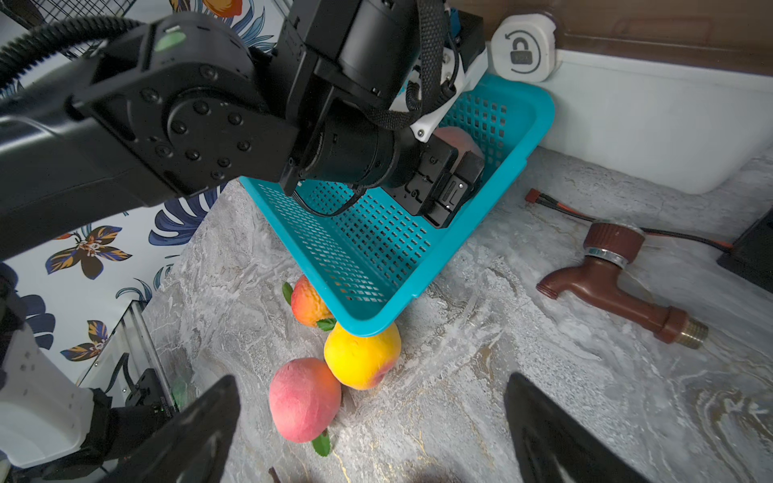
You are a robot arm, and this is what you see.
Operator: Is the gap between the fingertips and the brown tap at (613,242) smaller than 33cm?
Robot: yes
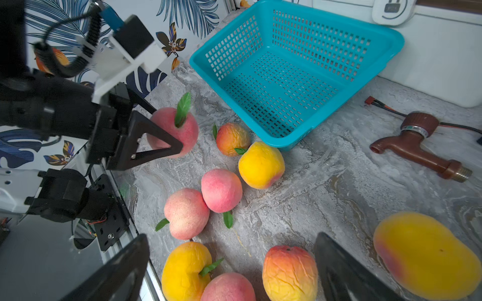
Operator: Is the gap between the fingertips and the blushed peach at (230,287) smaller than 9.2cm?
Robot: no
